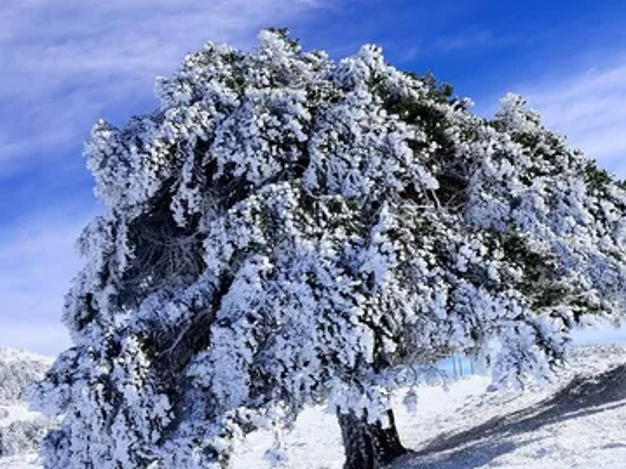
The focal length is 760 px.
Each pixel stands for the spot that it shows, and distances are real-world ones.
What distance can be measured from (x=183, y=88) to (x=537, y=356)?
726 cm

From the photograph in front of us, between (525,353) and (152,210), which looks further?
(152,210)

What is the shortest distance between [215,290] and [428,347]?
138 inches

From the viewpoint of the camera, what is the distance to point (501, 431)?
1329 cm

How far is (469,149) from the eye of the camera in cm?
1349

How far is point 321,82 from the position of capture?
45.5ft

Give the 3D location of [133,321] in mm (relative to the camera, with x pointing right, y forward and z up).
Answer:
(-2701, 11633, -1317)

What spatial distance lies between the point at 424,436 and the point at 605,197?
21.8ft

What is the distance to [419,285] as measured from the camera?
10.9 meters

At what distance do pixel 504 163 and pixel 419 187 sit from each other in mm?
1582

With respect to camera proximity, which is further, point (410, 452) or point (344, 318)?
point (410, 452)

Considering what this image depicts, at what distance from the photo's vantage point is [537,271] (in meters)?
11.6

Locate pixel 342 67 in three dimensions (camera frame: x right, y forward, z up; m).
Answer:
(0.54, 13.89, 3.03)

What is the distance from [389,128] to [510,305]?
12.1 feet

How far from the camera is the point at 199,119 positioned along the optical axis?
12.8 metres

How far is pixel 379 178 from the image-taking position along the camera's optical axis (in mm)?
12441

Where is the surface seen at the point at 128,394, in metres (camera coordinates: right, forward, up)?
(-2.55, 10.62, -2.22)

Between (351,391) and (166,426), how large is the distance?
2.80 metres

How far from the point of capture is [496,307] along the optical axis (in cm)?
1075

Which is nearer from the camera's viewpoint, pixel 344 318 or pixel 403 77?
pixel 344 318

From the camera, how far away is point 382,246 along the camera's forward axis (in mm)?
10688
